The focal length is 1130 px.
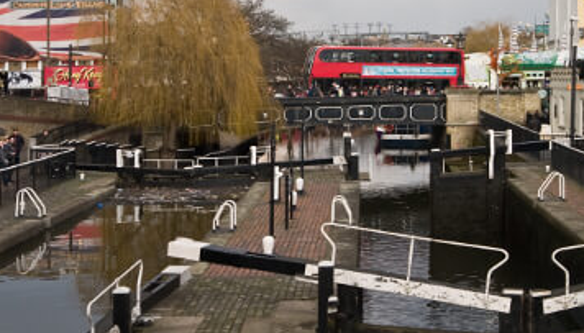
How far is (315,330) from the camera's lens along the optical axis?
15.7 metres

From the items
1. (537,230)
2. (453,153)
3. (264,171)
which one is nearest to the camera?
(537,230)

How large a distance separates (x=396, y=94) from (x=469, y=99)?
4.74 metres

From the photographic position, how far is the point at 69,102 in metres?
55.3

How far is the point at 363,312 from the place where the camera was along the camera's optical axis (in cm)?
1874

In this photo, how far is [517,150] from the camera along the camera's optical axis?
126 ft

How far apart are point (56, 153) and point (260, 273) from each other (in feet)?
69.4

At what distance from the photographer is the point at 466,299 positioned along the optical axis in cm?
1577

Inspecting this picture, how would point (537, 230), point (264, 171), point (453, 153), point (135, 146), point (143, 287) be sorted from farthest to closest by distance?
1. point (135, 146)
2. point (264, 171)
3. point (453, 153)
4. point (537, 230)
5. point (143, 287)

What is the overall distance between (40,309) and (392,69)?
199 ft

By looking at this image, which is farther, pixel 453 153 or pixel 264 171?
pixel 264 171

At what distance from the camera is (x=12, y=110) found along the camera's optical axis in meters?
52.2

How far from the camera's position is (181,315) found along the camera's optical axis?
16.8 m

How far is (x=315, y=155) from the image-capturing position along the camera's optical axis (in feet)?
195

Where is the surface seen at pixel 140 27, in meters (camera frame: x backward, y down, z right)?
(-48.03, -5.86, -6.38)

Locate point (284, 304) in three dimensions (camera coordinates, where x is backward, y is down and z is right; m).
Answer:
(-17.54, 2.14, -0.11)

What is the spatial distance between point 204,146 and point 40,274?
29075 millimetres

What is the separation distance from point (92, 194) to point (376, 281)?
21.6m

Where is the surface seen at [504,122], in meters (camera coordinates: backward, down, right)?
(-51.09, -2.00, 9.59)

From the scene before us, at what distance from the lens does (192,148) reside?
48.7 meters

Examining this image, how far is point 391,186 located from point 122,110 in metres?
11.7

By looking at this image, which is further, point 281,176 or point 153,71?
point 153,71
